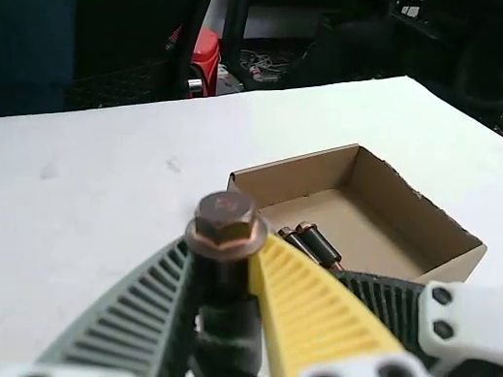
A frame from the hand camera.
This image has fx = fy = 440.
the copper flanged bolt seen at 226,231 width estimate: 0.8 inches.
range the copper flanged bolt seen at 226,231 to the box seen at 388,231: 12.8 inches.
further back: the copper flanged bolt seen at 226,231 or the box seen at 388,231: The box.
